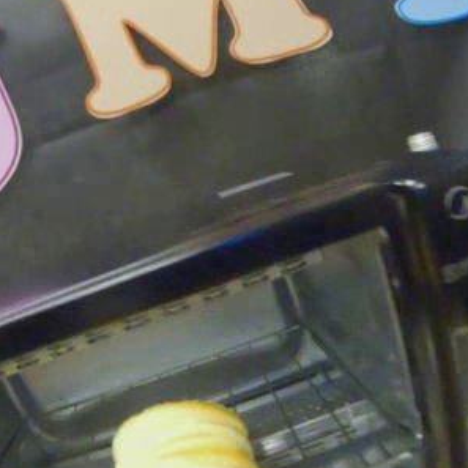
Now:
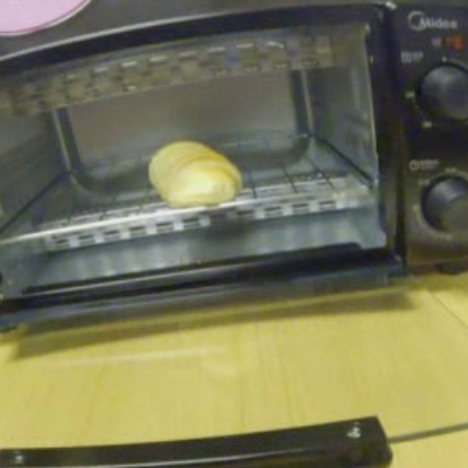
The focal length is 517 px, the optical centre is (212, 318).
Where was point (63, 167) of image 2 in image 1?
[18, 417]
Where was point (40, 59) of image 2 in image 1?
out of view
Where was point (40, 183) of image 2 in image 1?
out of view
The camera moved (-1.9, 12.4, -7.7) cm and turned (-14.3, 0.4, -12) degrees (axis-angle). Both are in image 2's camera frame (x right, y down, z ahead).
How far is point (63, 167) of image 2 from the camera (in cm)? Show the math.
Match in image 1: (18, 417)
Lens distortion: too large to triangulate
Estimated depth ≈ 46.9 cm
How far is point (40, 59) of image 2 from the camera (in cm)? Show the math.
Match in image 1: out of view, so can't triangulate
Estimated depth ≈ 24.1 cm
